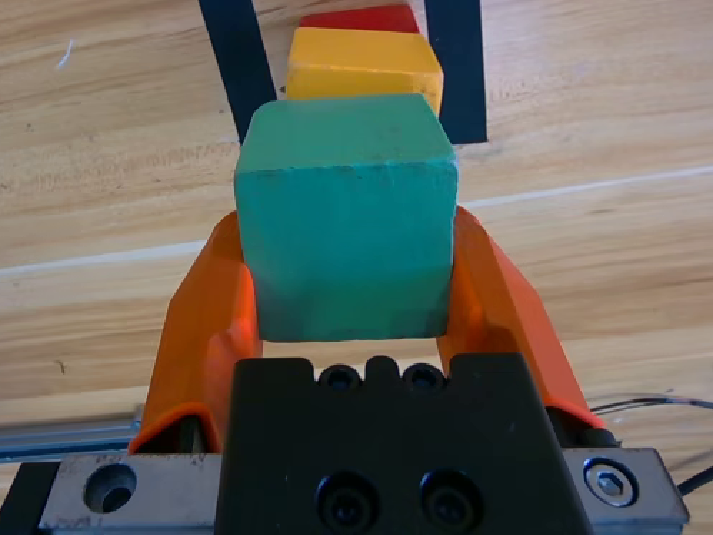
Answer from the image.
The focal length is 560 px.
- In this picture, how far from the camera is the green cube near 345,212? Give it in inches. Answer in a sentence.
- The green cube near 345,212 sits 4.1 inches from the camera.
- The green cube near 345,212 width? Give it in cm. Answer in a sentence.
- Measured across, the green cube near 345,212 comes to 4.0 centimetres.
